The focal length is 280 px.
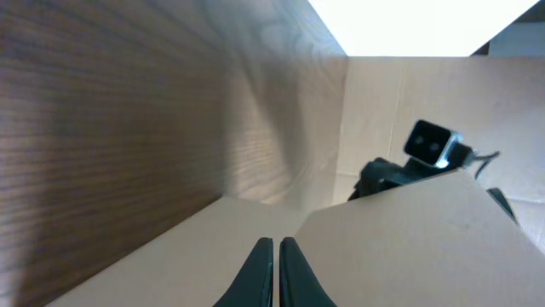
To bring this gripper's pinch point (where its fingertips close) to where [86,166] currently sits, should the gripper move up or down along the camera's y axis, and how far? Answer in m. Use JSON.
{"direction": "up", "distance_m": 0.026}

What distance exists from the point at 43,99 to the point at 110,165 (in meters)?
0.053

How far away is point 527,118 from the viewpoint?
0.765m

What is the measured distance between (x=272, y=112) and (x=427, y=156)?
0.703 ft

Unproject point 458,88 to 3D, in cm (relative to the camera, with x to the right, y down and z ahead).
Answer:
(54.0, -19.3, 80.4)

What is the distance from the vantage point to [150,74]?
196mm

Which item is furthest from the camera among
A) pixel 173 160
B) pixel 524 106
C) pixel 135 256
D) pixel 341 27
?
pixel 524 106

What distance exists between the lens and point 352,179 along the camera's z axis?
975 mm

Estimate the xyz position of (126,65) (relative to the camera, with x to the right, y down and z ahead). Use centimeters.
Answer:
(-9.6, -5.7, 17.7)

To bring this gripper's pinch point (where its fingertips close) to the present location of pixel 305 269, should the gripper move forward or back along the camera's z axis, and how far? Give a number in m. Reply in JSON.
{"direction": "back", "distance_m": 0.025}

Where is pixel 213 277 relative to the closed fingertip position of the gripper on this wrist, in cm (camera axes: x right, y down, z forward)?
(-3.7, 4.3, 7.6)

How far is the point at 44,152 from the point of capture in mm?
141

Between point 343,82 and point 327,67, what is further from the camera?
point 343,82

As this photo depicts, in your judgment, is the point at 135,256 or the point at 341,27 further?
the point at 341,27

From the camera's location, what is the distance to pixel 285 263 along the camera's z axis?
0.072m

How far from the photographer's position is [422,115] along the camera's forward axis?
84.8 cm

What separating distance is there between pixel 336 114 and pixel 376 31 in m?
0.266

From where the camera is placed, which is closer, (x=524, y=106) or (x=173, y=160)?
(x=173, y=160)

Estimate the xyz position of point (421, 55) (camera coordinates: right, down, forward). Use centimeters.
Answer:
(43.4, -29.0, 81.3)

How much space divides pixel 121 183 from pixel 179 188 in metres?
0.060

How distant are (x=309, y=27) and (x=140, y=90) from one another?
40.8 cm

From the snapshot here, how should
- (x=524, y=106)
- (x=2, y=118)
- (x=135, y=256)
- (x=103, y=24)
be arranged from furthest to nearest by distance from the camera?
(x=524, y=106) → (x=135, y=256) → (x=103, y=24) → (x=2, y=118)

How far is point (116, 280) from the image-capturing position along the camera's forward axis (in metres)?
0.171

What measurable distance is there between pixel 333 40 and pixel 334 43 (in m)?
0.014

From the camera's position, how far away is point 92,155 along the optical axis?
16.4cm

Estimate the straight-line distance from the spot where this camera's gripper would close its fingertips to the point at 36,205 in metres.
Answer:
0.130

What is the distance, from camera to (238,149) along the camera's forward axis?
12.89 inches
